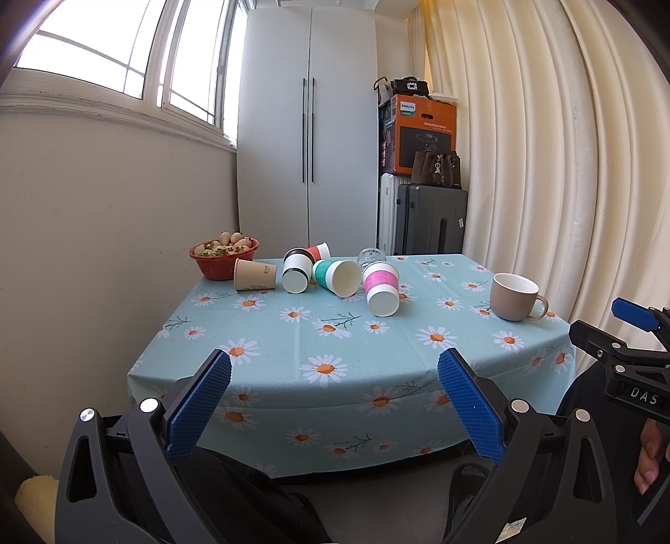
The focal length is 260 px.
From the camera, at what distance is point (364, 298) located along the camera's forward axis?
0.518 meters

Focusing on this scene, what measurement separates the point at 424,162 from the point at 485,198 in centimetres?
41.1

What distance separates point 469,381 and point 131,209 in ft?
2.886

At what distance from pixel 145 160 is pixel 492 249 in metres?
1.606

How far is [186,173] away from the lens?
3.121 ft

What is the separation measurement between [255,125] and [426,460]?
6.604ft

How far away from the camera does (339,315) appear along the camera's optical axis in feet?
1.497

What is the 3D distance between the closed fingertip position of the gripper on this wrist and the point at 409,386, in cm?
23.3

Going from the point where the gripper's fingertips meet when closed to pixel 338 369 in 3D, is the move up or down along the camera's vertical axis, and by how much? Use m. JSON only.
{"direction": "down", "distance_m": 0.081}

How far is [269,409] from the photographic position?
0.301 m

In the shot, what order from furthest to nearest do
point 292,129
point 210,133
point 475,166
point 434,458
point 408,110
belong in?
1. point 292,129
2. point 408,110
3. point 475,166
4. point 210,133
5. point 434,458

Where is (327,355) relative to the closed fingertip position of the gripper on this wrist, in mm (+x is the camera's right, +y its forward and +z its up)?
(-13, 221, -71)

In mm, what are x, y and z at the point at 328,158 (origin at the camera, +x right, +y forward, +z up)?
(-56, 1672, 849)

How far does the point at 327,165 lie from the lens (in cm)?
169.3

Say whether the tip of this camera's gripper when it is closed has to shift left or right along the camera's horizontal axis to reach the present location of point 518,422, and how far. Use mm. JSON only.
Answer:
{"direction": "right", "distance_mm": 55}

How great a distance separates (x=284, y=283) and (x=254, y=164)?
56.93 inches

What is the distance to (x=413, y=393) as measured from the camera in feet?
1.048

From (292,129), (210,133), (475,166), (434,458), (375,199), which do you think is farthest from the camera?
(375,199)

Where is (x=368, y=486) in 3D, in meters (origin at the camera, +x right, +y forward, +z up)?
(0.079, 0.480, -0.505)

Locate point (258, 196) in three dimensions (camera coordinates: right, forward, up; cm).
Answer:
(-55.1, 172.1, 59.3)

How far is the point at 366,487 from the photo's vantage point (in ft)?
1.571

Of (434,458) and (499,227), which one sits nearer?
(434,458)

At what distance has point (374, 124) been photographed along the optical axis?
1.602 metres

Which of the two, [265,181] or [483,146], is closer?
[483,146]

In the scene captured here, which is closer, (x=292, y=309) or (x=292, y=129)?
(x=292, y=309)

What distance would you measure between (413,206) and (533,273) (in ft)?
2.465

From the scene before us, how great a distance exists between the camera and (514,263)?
41.94 inches
